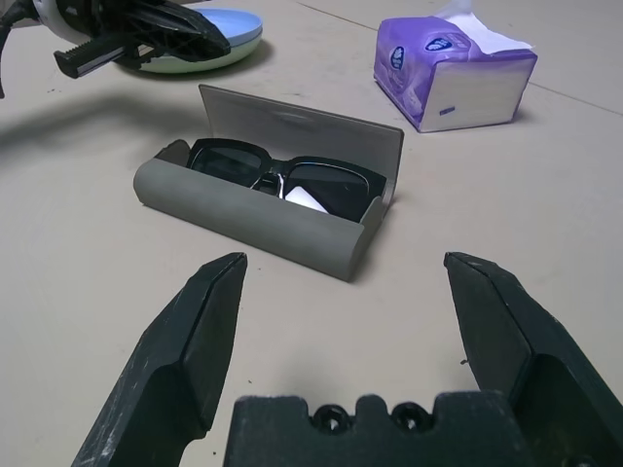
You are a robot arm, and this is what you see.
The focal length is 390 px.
Prompt: For a 6 inches opening, is the tissue box at (446,85) narrow enough?
A) Yes
B) No
Response: A

Prompt: Whats the length of the tissue box at (446,85)
A) 5.6 inches
B) 10.6 inches
Response: A

